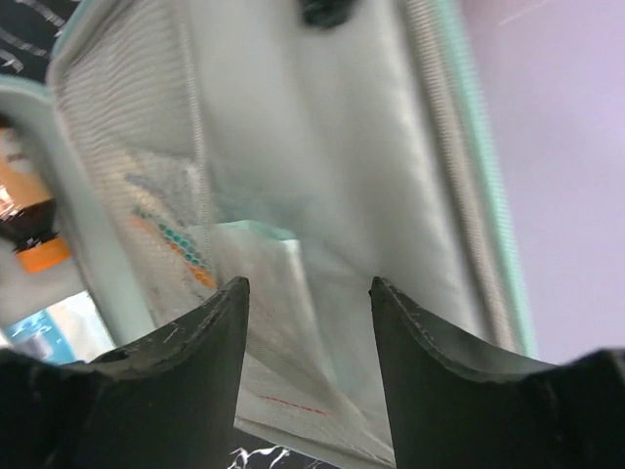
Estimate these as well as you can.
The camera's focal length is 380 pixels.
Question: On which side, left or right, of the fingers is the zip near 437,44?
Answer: Should be right.

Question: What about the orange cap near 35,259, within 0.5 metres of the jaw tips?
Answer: Yep.

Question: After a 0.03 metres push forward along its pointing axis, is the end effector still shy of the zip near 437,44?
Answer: Nope.

